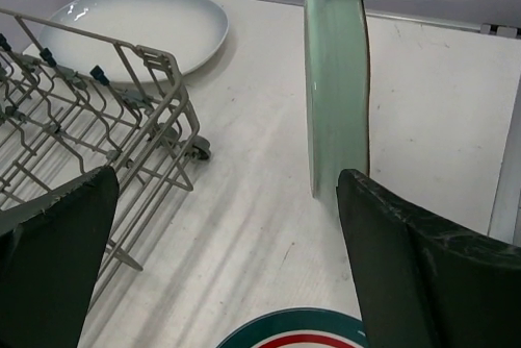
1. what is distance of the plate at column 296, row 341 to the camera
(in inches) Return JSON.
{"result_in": 12.9}
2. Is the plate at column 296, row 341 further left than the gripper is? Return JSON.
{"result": false}
